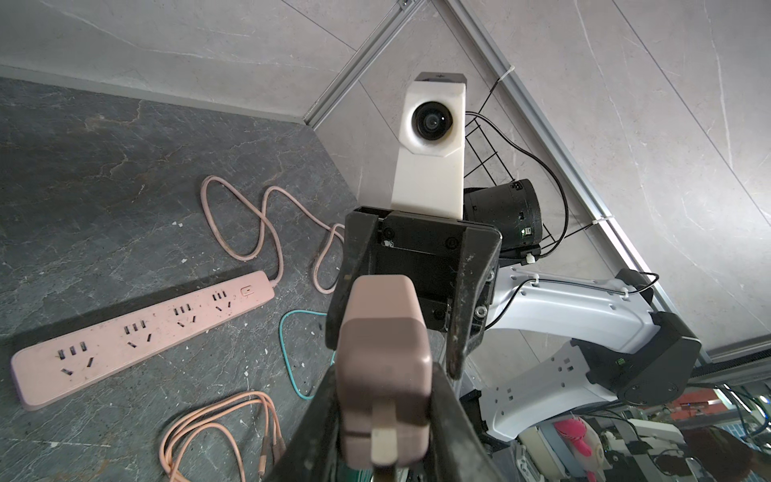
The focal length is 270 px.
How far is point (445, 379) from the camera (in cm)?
8.3
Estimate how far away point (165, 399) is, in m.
0.277
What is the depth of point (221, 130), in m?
0.519
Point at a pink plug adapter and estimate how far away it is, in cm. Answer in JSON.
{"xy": [384, 354], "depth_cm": 6.5}
